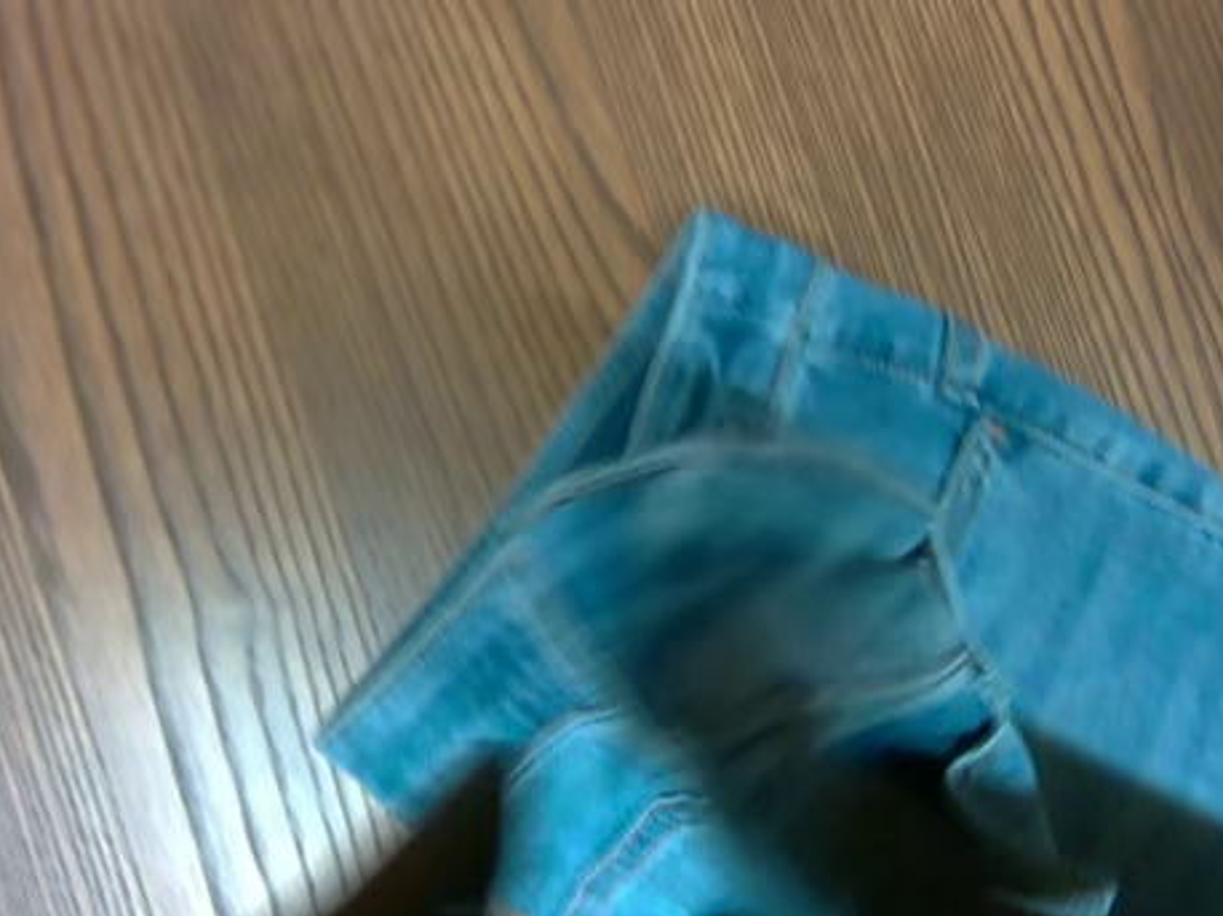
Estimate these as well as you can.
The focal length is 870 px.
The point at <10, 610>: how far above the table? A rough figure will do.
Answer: It's 0 in up.
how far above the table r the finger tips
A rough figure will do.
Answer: The drop is 7 in.
